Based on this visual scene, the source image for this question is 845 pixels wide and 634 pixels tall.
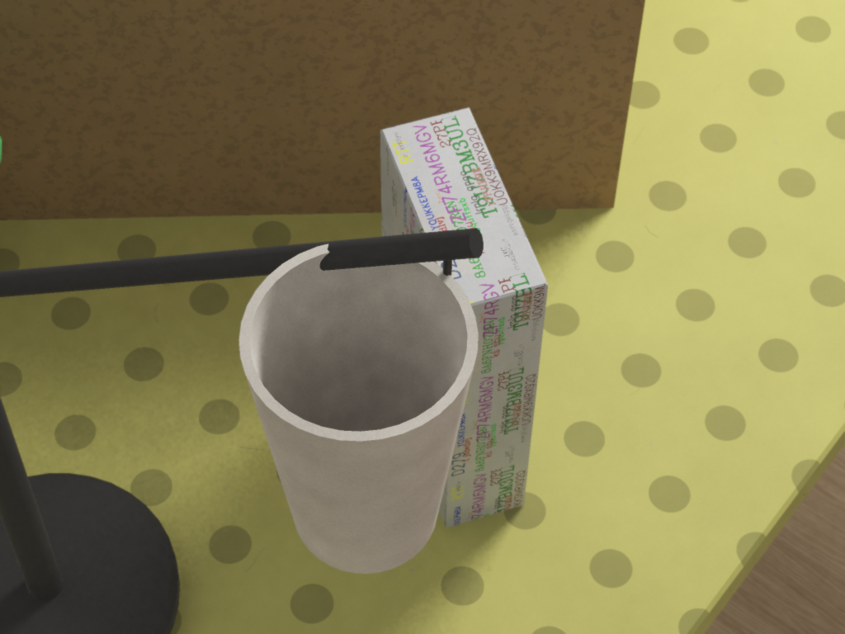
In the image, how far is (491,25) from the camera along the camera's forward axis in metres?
0.828

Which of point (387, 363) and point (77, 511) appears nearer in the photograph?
point (387, 363)

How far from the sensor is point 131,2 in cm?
81.0

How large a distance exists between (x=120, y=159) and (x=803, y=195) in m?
0.334

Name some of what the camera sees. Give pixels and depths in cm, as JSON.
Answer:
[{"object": "box", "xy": [499, 289], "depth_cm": 70.4}]

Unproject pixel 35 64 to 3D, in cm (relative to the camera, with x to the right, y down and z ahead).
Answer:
(-17.0, -11.1, 84.1)

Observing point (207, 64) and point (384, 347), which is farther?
point (207, 64)

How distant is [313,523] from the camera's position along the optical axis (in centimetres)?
58.0

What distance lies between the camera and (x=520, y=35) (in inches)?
32.86

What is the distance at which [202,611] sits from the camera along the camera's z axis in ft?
2.695

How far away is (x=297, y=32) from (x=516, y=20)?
95 millimetres

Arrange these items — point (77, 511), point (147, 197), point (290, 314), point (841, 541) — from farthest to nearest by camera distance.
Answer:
1. point (841, 541)
2. point (147, 197)
3. point (77, 511)
4. point (290, 314)

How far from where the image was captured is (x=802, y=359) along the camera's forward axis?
0.894m

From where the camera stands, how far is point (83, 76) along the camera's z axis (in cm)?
84.8

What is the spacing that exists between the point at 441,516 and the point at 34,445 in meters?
0.188

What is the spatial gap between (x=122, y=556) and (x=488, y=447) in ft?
0.541

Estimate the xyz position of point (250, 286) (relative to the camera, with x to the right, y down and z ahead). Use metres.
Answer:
(-0.082, -0.015, 0.915)

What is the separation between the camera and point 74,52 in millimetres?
835
